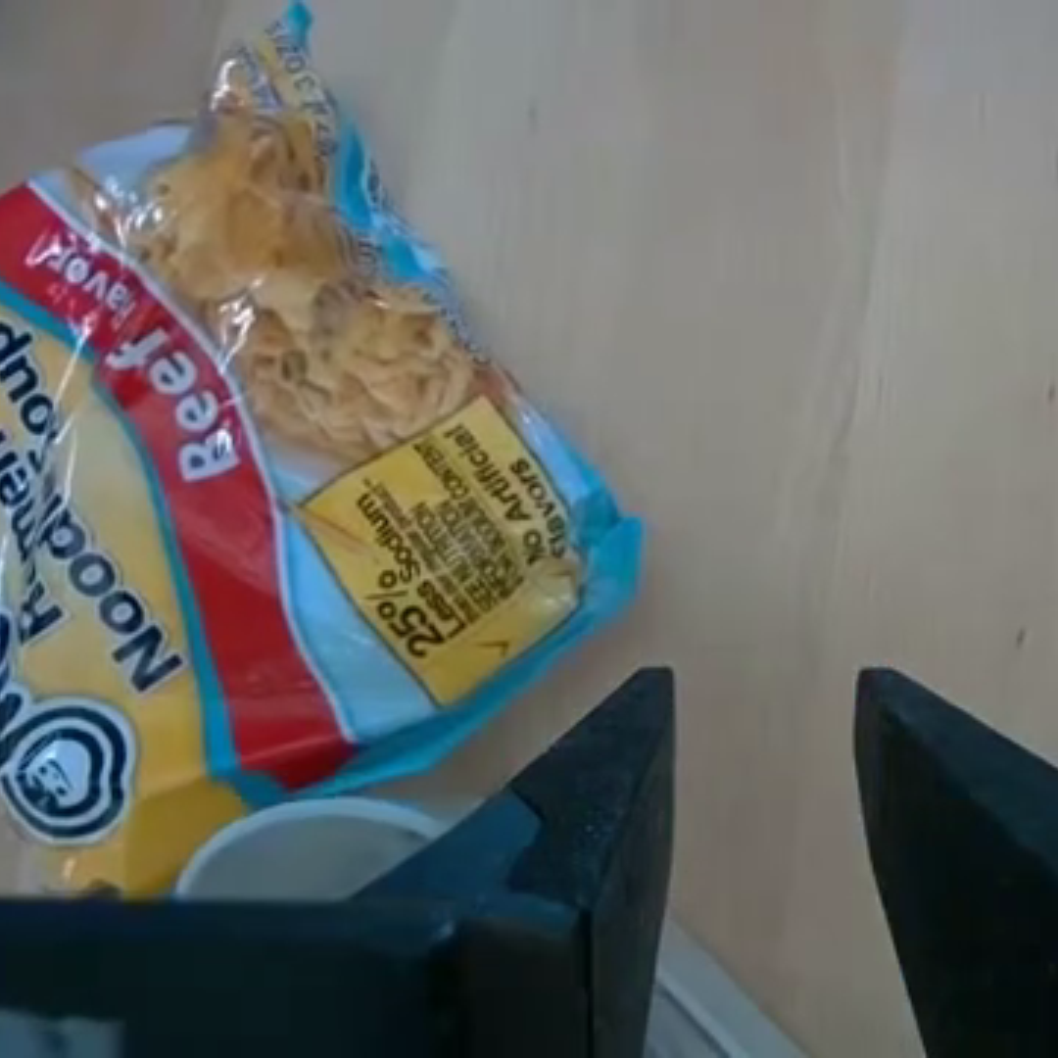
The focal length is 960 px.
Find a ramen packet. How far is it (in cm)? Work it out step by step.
Location: (248, 542)
Edges: (19, 185), (386, 777)
Size in pixels = √((386 − 19)² + (777 − 185)²) = 697 px
True size ≈ 12.1 cm
Depth = focal length × true size ÷ size in pixels = 960 × 12.1 ÷ 697 = 16.7 cm
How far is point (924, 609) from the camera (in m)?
0.177
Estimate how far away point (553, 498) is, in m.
0.159
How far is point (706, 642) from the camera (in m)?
0.177
